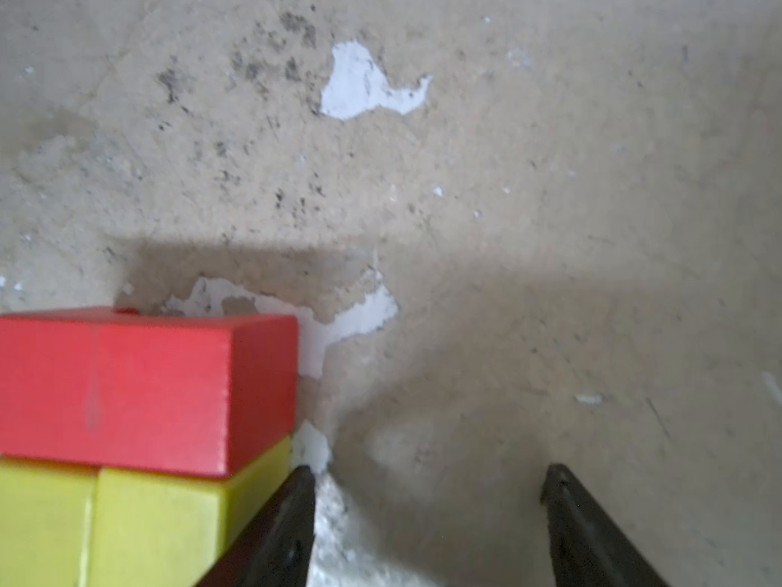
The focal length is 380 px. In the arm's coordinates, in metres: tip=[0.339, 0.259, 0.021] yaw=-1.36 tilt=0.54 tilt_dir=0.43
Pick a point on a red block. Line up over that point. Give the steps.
Red block: pixel (125, 387)
Spot straight below the gripper: (429, 473)
Offset right in the picture ≈ -0.062 m
Offset up in the picture ≈ 0.027 m
Picture right, in the arm's axes = (cos(yaw), sin(yaw)) = (cos(-1.36), sin(-1.36)) = (0.209, -0.978)
Picture up, in the arm's axes = (-sin(yaw), cos(yaw)) = (0.978, 0.209)
Move = offset right × picture right + offset up × picture up = -0.062 × (0.209, -0.978) + 0.027 × (0.978, 0.209) = (0.013, 0.066) m
Target = tip + move = (0.339, 0.259) + (0.013, 0.066) = (0.352, 0.325) m
Distance to move = √(0.013² + 0.066²) = 0.067 m
Lined up before moving (within 0.02 m)? 0.067 ≥ 0.02, so no
